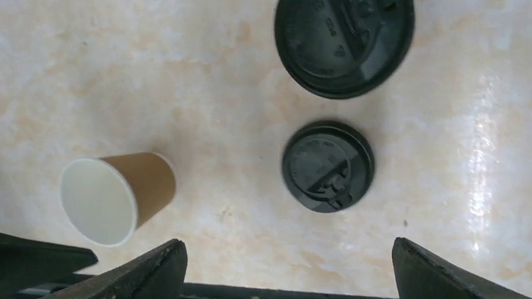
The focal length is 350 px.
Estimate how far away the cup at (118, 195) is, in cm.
33.0
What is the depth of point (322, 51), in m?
0.219
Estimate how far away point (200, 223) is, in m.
0.409
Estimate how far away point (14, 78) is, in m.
0.420
